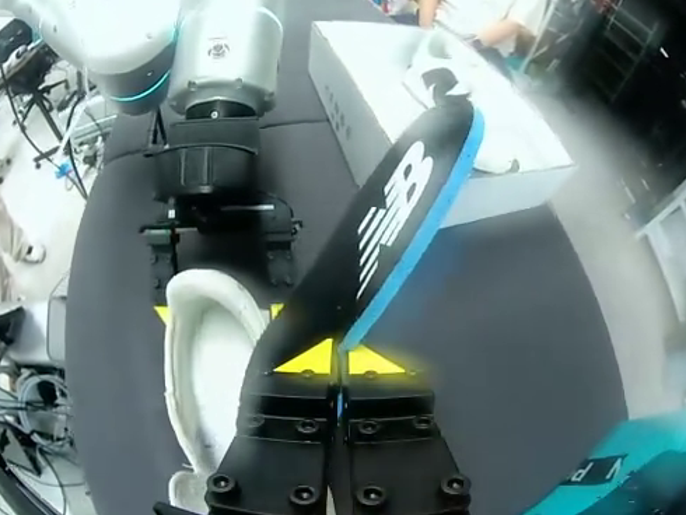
[request] How far away from the viewer does the point at (452, 188) sit in centimetres? Tell me briefly.
[reply] Close to 8.6 cm.
[request] Tell me which of the point at (469, 247) and the point at (389, 17) sits nearer to the lens. Answer in a sentence.
[reply] That would be the point at (469, 247).
[request] So is the point at (528, 368) further from the camera than 10 cm, would you say? Write 1 for yes and 0 for no.
[reply] 1
[request] camera to the point at (503, 2) distance pls
Report lengths in centimetres. Tell me briefly.
[reply] Roughly 65.4 cm from the viewpoint.
[request] I need the actual distance from the point at (528, 368) to the point at (389, 17), not the on-screen one. Report lengths in centimetres. Tell me briefly.
[reply] Roughly 94.7 cm.
